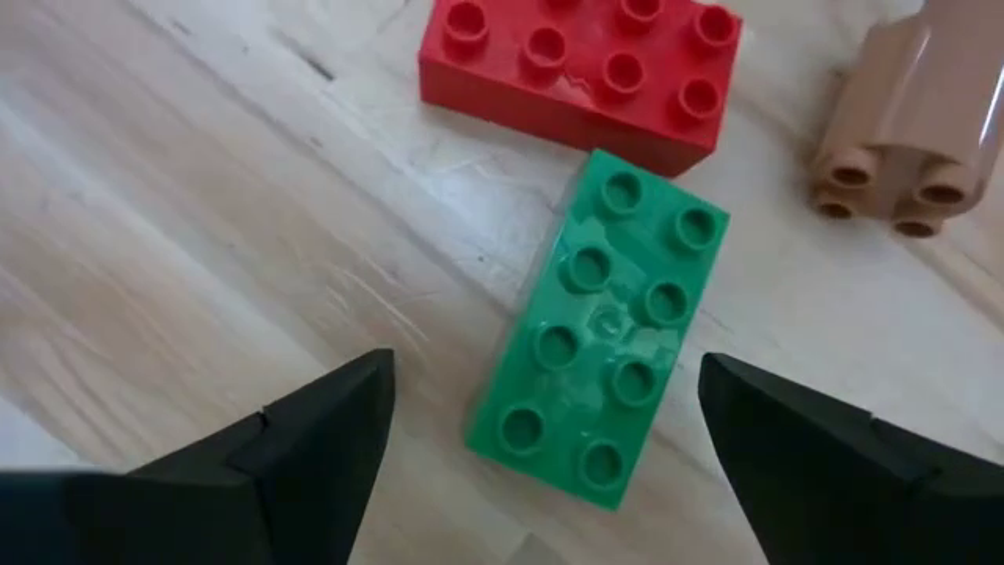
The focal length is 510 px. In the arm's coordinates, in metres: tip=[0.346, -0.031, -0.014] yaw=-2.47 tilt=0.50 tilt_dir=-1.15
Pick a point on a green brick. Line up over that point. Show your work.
Green brick: at (604, 353)
Where the gripper would land: (550, 370)
Offset right in the image ≈ 0.005 m
Offset up in the image ≈ 0.004 m
Image right, in the arm's axes = (cos(yaw), sin(yaw)) = (cos(-2.47), sin(-2.47)) = (-0.783, -0.622)
Image up, in the arm's axes = (-sin(yaw), cos(yaw)) = (0.622, -0.783)
Move = offset right · image right + offset up · image up = 0.005 · (-0.783, -0.622) + 0.004 · (0.622, -0.783) = (-0.001, -0.006) m
Goal = tip + move = (0.346, -0.031) + (-0.001, -0.006) = (0.345, -0.037) m
Distance to move = √((-0.001)² + (-0.006)²) = 0.006 m
Lined up before the move (within 0.02 m)? 0.006 < 0.02, so yes
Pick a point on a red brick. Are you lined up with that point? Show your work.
Red brick: at (581, 72)
Where the gripper would land: (550, 370)
Offset right in the image ≈ 0.001 m
Offset up in the image ≈ 0.056 m
Image right, in the arm's axes = (cos(yaw), sin(yaw)) = (cos(-2.47), sin(-2.47)) = (-0.783, -0.622)
Image up, in the arm's axes = (-sin(yaw), cos(yaw)) = (0.622, -0.783)
Move = offset right · image right + offset up · image up = 0.001 · (-0.783, -0.622) + 0.056 · (0.622, -0.783) = (0.034, -0.044) m
Goal = tip + move = (0.346, -0.031) + (0.034, -0.044) = (0.380, -0.075) m
Distance to move = √(0.034² + (-0.044)²) = 0.056 m
Lined up (within 0.02 m)? 0.056 ≥ 0.02, so no
